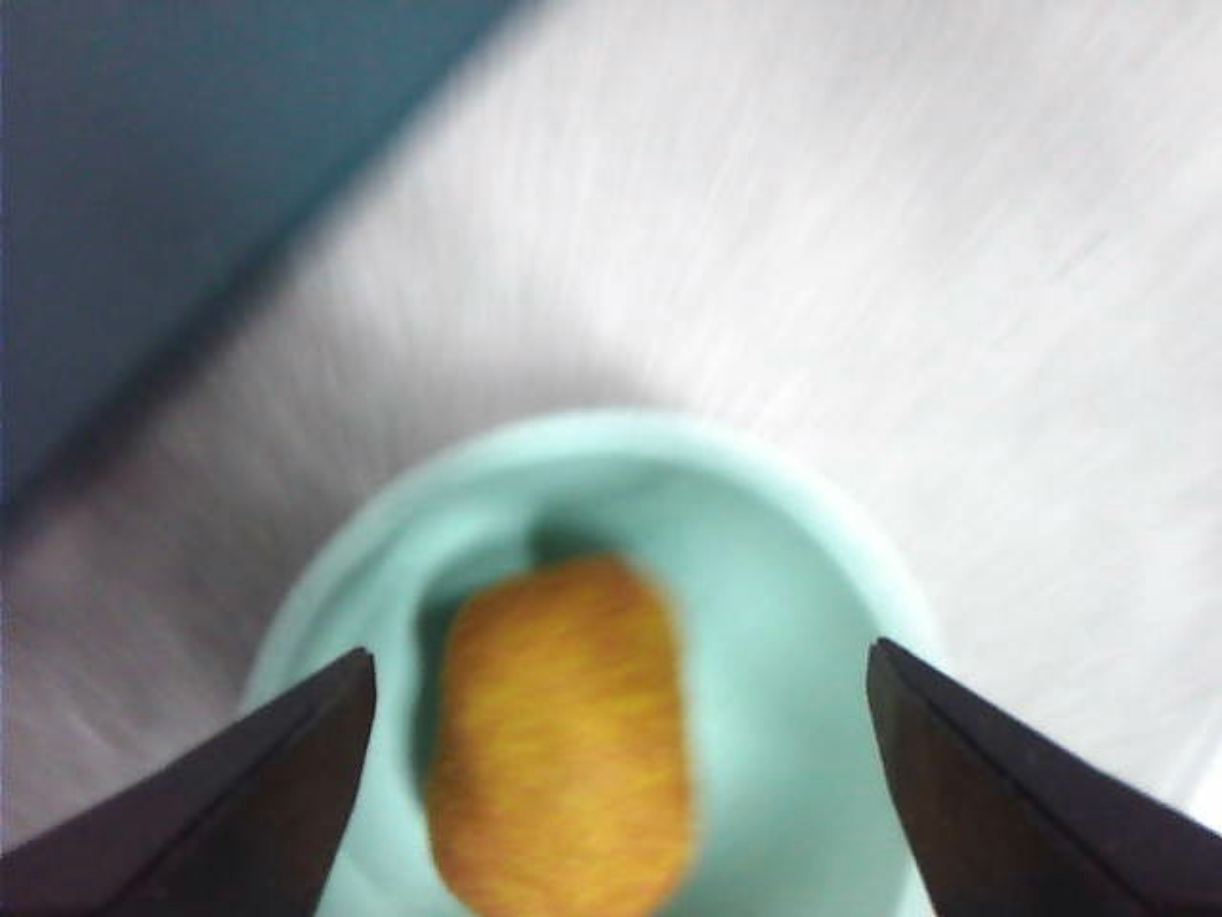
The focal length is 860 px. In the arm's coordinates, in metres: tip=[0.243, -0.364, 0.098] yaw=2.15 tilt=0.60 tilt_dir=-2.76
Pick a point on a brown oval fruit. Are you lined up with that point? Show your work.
Brown oval fruit: at (566, 736)
Going straight down, the gripper lands at: (606, 666)
Gap right in the picture ≈ -0.006 m
Gap up in the picture ≈ -0.011 m
Picture right, in the arm's axes = (cos(yaw), sin(yaw)) = (cos(2.15), sin(2.15)) = (-0.547, 0.837)
Picture up, in the arm's axes = (-sin(yaw), cos(yaw)) = (-0.837, -0.547)
Move = gap right · picture right + gap up · picture up = -0.006 · (-0.547, 0.837) + (-0.011) · (-0.837, -0.547) = (0.012, 0.001) m
New position = tip + move = (0.243, -0.364) + (0.012, 0.001) = (0.255, -0.363) m
Distance to move = √(0.012² + 0.001²) = 0.012 m
Lined up (within 0.02 m)? 0.012 < 0.02, so yes
